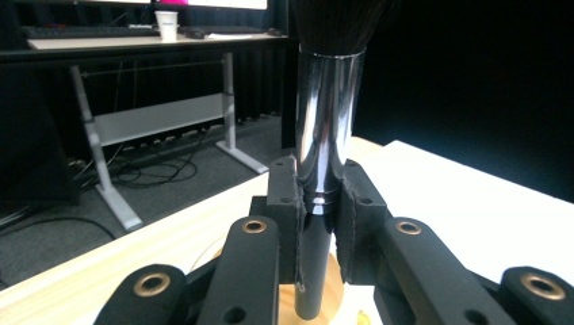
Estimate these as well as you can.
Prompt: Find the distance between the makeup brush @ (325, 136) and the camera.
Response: 0.076 m

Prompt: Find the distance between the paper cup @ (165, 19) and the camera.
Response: 0.999 m

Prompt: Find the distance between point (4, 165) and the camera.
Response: 1.084 m

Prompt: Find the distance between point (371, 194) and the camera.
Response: 0.080 m

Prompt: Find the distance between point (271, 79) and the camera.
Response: 2.168 m

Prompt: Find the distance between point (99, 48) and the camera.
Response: 0.814 m

